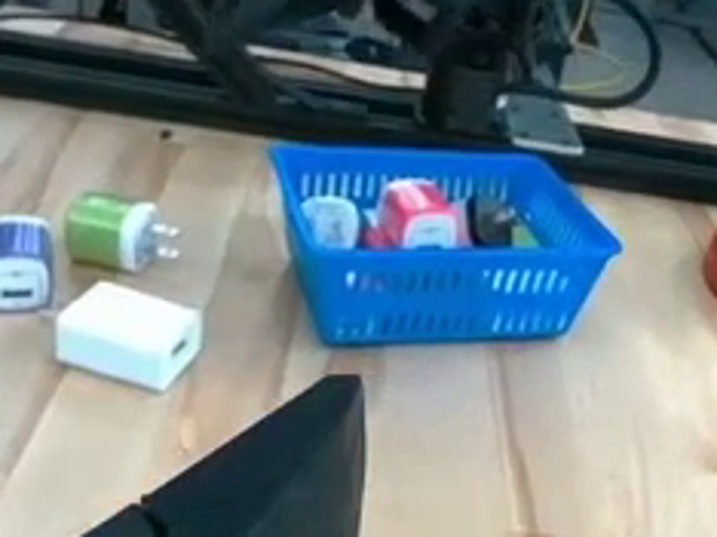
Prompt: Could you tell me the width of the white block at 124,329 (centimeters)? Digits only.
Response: 3.6

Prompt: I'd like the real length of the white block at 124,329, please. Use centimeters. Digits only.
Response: 5.5

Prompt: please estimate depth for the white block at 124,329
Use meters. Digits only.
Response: 0.404

